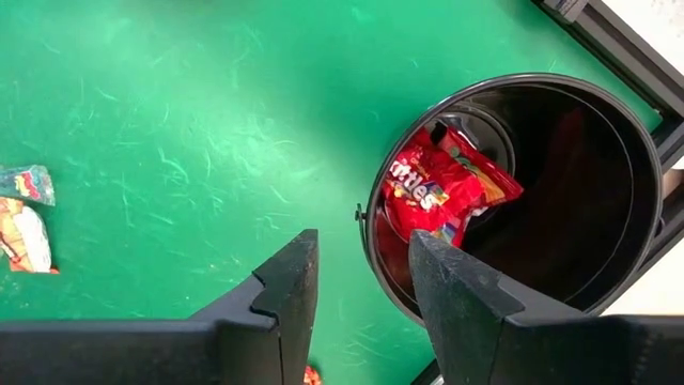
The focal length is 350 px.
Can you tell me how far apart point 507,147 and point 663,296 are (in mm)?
216

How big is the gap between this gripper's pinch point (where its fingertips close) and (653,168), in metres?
0.15

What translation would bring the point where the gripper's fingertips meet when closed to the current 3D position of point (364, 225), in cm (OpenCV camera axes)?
(0.1, -0.1, 6.5)

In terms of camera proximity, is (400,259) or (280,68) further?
(280,68)

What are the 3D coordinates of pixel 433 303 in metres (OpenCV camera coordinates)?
(0.023, 0.028, 0.087)

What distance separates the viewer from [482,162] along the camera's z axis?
0.27m

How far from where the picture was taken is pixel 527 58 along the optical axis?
262 millimetres

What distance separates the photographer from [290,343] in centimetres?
6.9

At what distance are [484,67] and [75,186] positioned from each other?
34.7 centimetres

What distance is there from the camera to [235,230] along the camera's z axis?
30.0 cm

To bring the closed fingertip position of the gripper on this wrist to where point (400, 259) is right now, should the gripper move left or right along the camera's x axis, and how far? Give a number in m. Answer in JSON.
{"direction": "right", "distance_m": 0.029}

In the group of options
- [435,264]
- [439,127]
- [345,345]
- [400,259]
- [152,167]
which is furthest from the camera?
[345,345]

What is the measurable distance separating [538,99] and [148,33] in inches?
10.91

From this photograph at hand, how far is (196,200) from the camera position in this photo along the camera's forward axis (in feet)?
0.96

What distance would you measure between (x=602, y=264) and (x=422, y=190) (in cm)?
11.2

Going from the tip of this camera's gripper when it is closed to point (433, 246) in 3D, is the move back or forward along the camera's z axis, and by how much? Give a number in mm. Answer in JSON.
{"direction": "back", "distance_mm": 19}

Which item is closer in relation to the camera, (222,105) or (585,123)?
(585,123)

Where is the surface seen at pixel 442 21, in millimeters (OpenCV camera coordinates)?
(75, -125, 255)

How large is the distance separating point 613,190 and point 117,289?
391 mm

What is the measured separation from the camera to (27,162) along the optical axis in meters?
0.28

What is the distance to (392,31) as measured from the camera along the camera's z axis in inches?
10.11

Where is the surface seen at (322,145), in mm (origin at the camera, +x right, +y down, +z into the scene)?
(-16, -36, 280)

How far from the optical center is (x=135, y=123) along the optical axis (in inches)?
10.87

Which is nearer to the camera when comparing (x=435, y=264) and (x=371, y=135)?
(x=435, y=264)

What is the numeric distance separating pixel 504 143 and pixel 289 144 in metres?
0.17

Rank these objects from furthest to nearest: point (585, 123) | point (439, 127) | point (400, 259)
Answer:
point (439, 127) → point (400, 259) → point (585, 123)

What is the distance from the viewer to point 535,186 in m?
0.27
